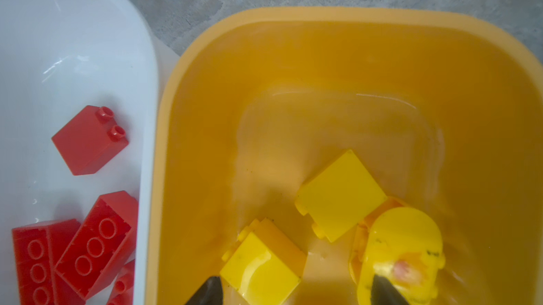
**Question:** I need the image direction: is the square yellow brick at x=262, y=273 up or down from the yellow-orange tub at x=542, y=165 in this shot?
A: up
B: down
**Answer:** B

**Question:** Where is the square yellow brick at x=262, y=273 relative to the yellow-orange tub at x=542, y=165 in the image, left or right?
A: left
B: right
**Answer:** A

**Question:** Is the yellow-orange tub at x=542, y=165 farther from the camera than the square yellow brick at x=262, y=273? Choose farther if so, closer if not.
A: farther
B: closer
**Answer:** B

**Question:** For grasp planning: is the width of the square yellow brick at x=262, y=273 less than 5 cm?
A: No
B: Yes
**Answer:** B

